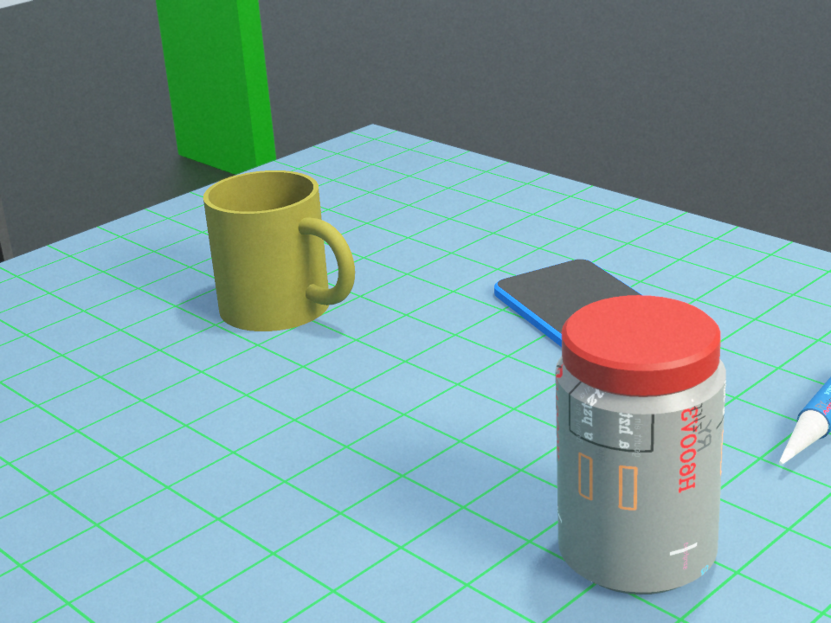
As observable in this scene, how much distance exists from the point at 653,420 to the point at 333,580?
166 millimetres

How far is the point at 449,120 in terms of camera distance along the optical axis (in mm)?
3947

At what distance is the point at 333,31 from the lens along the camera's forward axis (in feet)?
16.078

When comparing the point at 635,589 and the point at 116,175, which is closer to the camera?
the point at 635,589

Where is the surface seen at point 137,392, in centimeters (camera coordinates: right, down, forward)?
(-15.7, 4.6, 76.8)

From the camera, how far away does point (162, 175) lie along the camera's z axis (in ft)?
12.103

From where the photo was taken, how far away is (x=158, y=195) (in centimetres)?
355.8

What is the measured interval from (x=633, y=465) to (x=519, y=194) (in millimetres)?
473

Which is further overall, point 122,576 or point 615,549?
point 122,576

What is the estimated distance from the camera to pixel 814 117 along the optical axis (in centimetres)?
378.5

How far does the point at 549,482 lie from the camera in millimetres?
663

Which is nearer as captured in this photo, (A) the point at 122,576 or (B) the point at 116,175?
(A) the point at 122,576

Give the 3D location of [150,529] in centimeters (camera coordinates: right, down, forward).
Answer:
(-12.6, 10.4, 64.8)

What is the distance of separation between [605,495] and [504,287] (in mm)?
296

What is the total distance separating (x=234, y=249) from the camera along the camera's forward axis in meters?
0.804

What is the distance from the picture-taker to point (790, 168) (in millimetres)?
3457

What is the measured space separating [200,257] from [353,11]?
4349 mm
